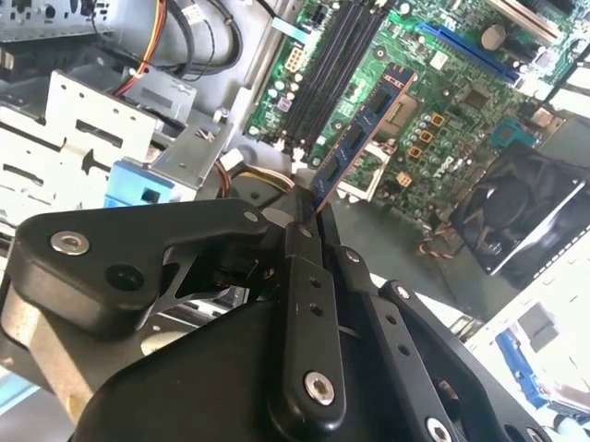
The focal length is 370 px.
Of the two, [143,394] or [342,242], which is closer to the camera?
[143,394]

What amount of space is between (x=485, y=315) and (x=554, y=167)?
0.125 m

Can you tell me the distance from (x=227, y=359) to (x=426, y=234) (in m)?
0.365

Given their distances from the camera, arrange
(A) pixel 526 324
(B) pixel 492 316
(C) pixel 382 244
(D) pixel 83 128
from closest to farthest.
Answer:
1. (D) pixel 83 128
2. (B) pixel 492 316
3. (C) pixel 382 244
4. (A) pixel 526 324

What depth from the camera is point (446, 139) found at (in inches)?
14.60

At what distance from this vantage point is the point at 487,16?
31.5cm

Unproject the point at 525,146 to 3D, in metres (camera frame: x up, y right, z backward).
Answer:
(0.063, 0.193, -0.302)

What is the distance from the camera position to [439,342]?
96 mm

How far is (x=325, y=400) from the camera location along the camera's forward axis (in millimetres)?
60

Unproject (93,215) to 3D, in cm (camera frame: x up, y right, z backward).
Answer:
(0.1, -4.4, -7.9)

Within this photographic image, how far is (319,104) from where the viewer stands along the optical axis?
0.350 m

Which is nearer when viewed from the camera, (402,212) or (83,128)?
(83,128)

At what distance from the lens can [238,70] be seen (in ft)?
1.159

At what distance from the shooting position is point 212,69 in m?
0.343

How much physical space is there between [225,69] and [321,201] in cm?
25.4

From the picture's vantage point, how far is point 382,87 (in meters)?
0.137

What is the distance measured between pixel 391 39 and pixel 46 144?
0.286m

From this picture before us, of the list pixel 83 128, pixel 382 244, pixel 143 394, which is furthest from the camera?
pixel 382 244

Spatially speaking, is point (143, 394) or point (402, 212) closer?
point (143, 394)

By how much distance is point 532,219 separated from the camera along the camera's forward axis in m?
0.268

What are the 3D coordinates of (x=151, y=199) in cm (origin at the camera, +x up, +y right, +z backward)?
(1.4, -9.5, -24.0)

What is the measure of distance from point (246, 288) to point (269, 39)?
29.6 cm
